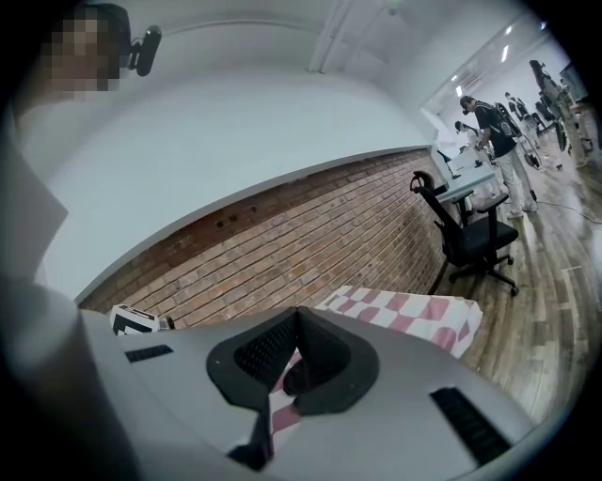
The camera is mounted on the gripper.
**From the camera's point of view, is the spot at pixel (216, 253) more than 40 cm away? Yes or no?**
Yes

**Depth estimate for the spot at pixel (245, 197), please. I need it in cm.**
73.0 cm

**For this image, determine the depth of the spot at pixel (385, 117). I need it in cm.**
121.2 cm

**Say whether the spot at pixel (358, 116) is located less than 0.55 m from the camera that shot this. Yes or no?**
No

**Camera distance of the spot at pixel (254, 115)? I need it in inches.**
27.7 in

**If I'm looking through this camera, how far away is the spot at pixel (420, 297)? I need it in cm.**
34.3 cm

